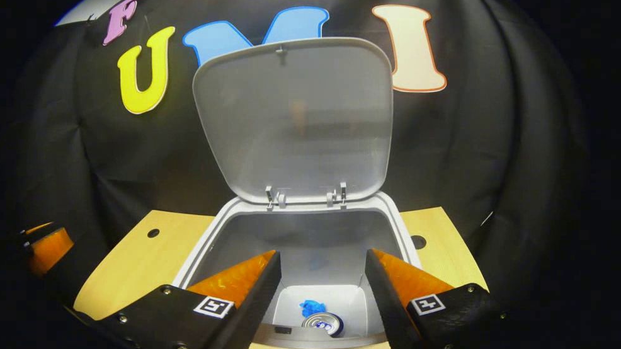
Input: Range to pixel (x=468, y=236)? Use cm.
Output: Around 62.0 centimeters.
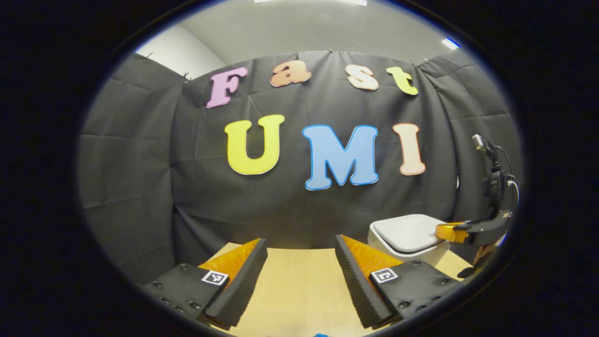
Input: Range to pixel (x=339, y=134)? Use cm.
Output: Around 68.5 centimeters.
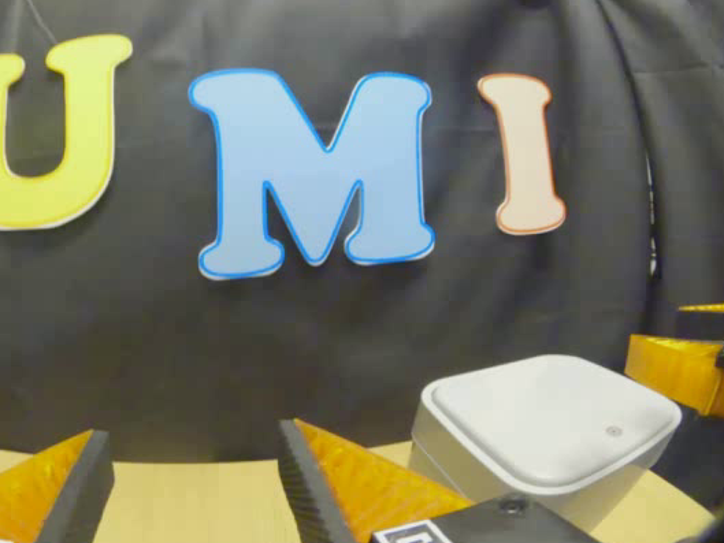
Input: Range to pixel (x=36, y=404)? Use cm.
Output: Around 51.7 centimeters.
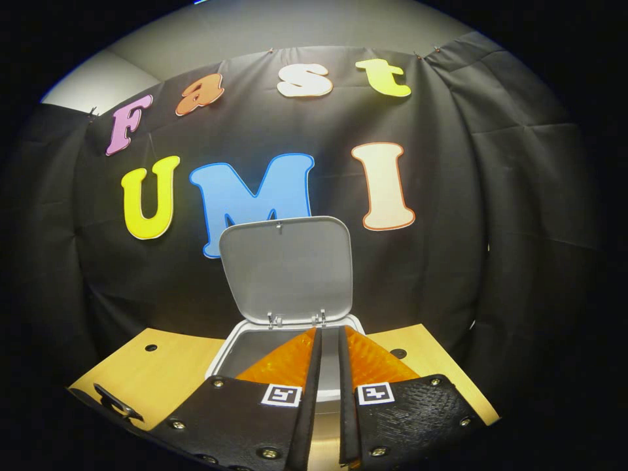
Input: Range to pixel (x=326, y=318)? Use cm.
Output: Around 32.5 centimeters.
